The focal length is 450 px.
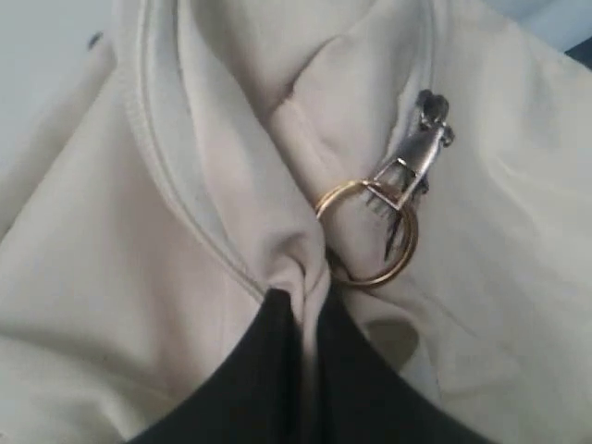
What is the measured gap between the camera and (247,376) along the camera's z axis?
3.04 inches

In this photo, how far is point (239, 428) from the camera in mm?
62

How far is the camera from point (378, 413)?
6.6 centimetres

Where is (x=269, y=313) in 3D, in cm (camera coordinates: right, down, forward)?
(-0.6, 2.5, 10.1)

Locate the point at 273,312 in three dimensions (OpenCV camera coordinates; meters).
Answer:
(-0.005, 0.024, 0.101)

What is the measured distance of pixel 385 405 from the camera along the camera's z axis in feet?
0.224

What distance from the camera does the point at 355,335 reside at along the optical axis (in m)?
0.092

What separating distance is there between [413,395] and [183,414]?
0.035 m

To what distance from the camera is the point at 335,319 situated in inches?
3.82

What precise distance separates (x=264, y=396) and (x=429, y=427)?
0.081 feet

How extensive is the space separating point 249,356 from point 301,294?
0.026 metres

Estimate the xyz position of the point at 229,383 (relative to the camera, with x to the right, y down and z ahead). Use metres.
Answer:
(-0.011, 0.030, 0.075)

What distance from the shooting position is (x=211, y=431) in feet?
0.202

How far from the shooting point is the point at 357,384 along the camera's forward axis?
2.94 inches

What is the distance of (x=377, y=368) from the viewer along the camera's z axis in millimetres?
80

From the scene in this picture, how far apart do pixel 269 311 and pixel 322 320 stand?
0.012 metres
